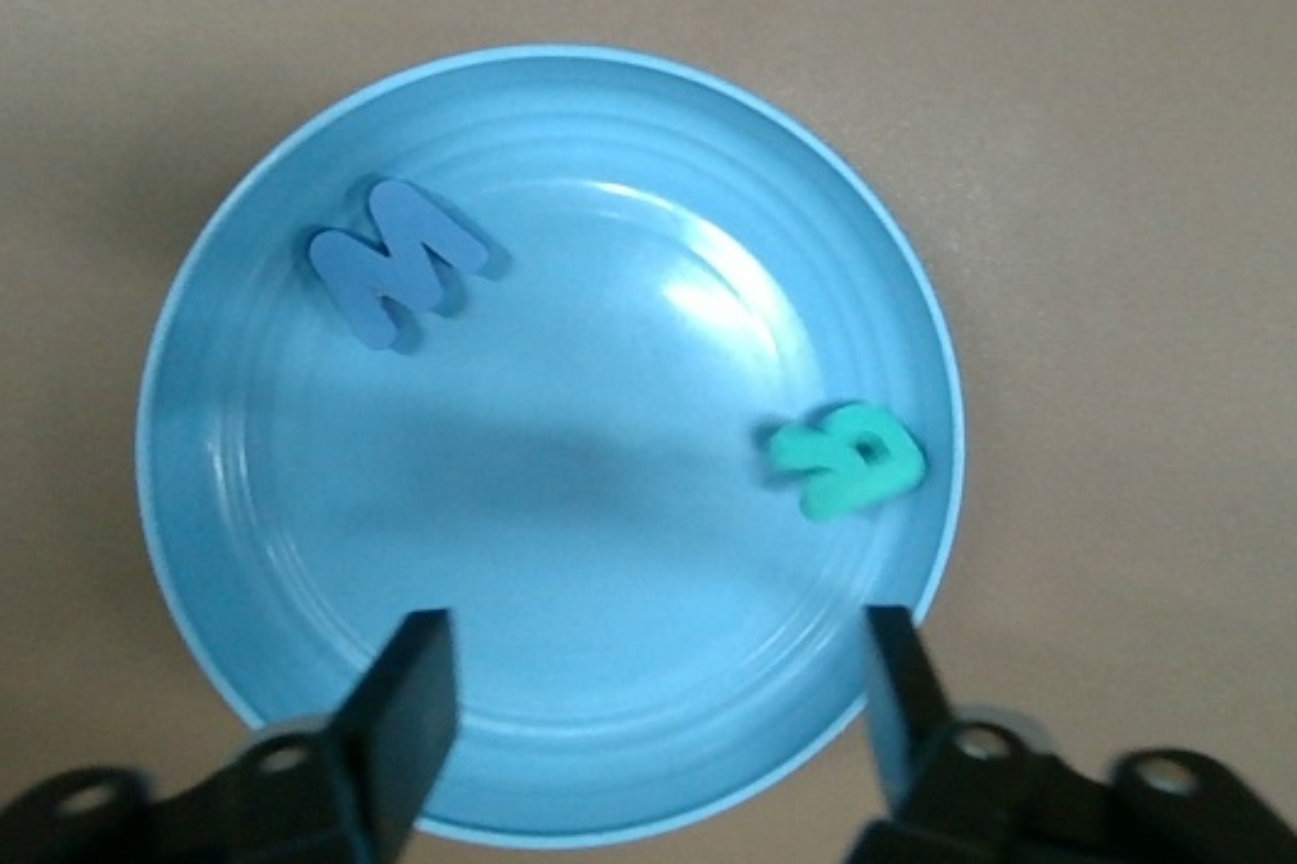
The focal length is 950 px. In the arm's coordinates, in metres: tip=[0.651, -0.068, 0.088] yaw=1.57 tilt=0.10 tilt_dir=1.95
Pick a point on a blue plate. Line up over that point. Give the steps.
Blue plate: at (546, 468)
Where the gripper would land: (648, 494)
Error right in the picture ≈ -0.026 m
Error up in the picture ≈ 0.008 m
Picture right, in the arm's axes = (cos(yaw), sin(yaw)) = (cos(1.57), sin(1.57)) = (0.001, 1.000)
Picture up, in the arm's axes = (-sin(yaw), cos(yaw)) = (-1.000, 0.001)
Move = error right * picture right + error up * picture up = -0.026 * (0.001, 1.000) + 0.008 * (-1.000, 0.001) = (-0.008, -0.026) m
New position = tip + move = (0.651, -0.068) + (-0.008, -0.026) = (0.643, -0.094) m
Distance to move = sqrt((-0.008)^2 + (-0.026)^2) = 0.027 m
Lined up already (within 0.02 m)? 0.027 >= 0.02, so no
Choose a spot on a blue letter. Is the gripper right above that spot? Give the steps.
Blue letter: at (360, 277)
Where the gripper would land: (648, 494)
Error right in the picture ≈ -0.069 m
Error up in the picture ≈ 0.059 m
Picture right, in the arm's axes = (cos(yaw), sin(yaw)) = (cos(1.57), sin(1.57)) = (0.001, 1.000)
Picture up, in the arm's axes = (-sin(yaw), cos(yaw)) = (-1.000, 0.001)
Move = error right * picture right + error up * picture up = -0.069 * (0.001, 1.000) + 0.059 * (-1.000, 0.001) = (-0.059, -0.069) m
New position = tip + move = (0.651, -0.068) + (-0.059, -0.069) = (0.592, -0.137) m
Distance to move = sqrt((-0.059)^2 + (-0.069)^2) = 0.091 m
Lined up (within 0.02 m)? 0.091 >= 0.02, so no
